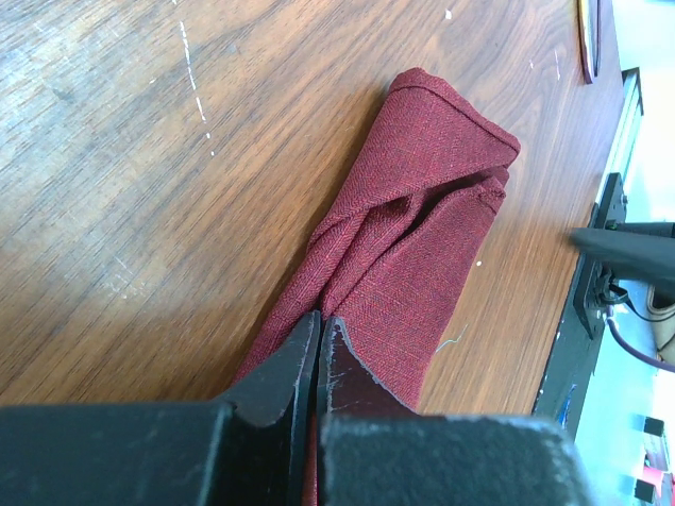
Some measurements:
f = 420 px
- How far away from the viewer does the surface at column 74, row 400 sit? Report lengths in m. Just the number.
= 0.103
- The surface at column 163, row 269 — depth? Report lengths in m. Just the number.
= 0.117
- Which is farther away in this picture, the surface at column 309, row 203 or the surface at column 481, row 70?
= surface at column 481, row 70
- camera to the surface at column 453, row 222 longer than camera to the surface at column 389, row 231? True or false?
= True
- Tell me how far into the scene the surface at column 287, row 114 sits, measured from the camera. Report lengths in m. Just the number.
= 0.146
